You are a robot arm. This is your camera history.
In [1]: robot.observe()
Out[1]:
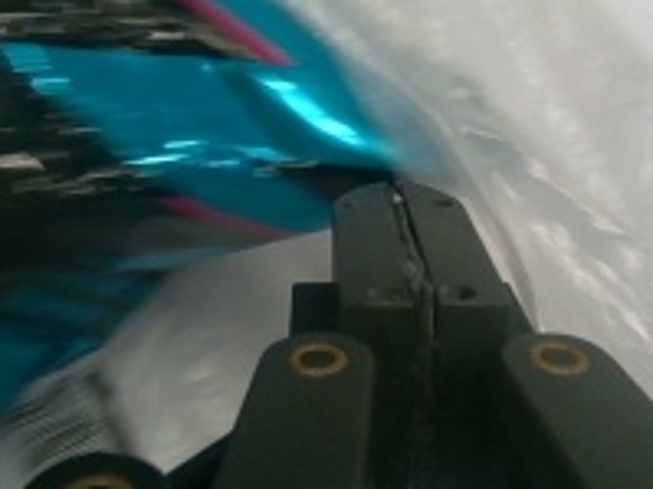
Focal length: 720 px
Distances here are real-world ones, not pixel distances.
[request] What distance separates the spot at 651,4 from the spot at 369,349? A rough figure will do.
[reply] The actual distance between the spot at 651,4 and the spot at 369,349 is close to 8 inches.
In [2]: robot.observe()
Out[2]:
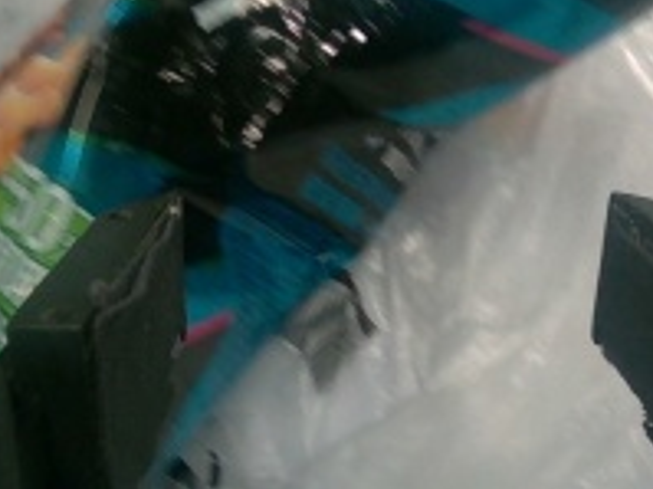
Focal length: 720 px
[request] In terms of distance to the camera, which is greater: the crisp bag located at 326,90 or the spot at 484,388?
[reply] Of the crisp bag located at 326,90 and the spot at 484,388, the camera is farther from the spot at 484,388.
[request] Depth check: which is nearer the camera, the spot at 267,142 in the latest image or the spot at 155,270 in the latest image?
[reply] When the spot at 267,142 in the latest image and the spot at 155,270 in the latest image are compared by distance to the camera, the closer is the spot at 155,270 in the latest image.
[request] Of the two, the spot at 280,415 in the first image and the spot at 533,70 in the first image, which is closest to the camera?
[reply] For the spot at 280,415 in the first image versus the spot at 533,70 in the first image, closer to the camera is the spot at 280,415 in the first image.
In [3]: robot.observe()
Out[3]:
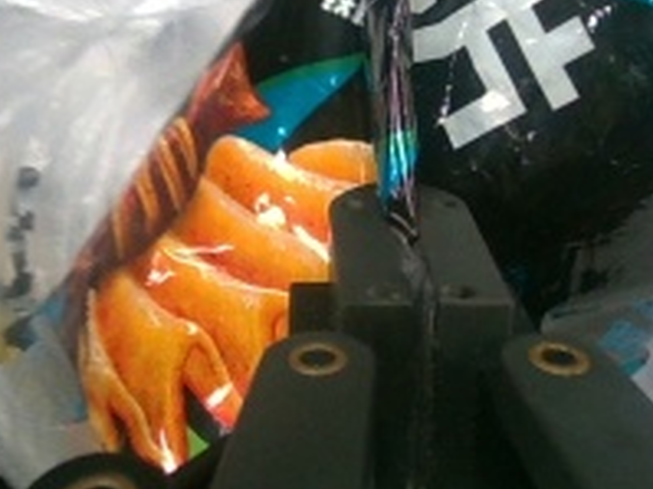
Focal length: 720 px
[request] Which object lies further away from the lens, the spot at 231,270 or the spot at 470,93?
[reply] Ranking the spot at 231,270 and the spot at 470,93 by depth, the farther comes out as the spot at 231,270.
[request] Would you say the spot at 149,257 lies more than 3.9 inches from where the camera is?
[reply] yes
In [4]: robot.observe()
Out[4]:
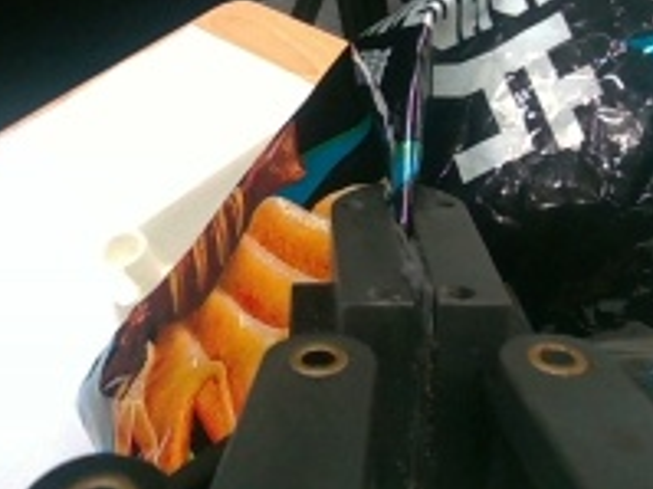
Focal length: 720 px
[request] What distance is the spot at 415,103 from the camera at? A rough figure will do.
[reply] The spot at 415,103 is at a depth of 4 inches.
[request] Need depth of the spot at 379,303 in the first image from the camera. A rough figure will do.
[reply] The distance between the lens and the spot at 379,303 in the first image is 3 inches.
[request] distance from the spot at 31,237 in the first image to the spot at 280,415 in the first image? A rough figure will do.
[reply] The estimated distance from the spot at 280,415 in the first image to the spot at 31,237 in the first image is 3 inches.
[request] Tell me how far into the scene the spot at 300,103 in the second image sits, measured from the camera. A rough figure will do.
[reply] The estimated depth of the spot at 300,103 in the second image from the camera is 6 inches.
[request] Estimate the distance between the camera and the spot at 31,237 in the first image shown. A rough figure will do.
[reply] The spot at 31,237 in the first image shown has a depth from the camera of 4 inches.
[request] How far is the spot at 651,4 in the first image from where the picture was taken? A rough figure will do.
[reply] The camera is separated from the spot at 651,4 in the first image by 9 inches.
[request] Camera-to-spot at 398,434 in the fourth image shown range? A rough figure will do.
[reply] The photo places the spot at 398,434 in the fourth image shown at a depth of 3 inches.
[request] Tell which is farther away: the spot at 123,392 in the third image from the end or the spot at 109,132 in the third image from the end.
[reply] Of the spot at 123,392 in the third image from the end and the spot at 109,132 in the third image from the end, the more distant from the viewpoint is the spot at 109,132 in the third image from the end.
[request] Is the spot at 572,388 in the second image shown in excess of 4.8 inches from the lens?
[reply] yes
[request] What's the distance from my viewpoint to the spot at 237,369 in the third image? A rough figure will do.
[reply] Seen from the camera, the spot at 237,369 in the third image lies at a depth of 5 inches.
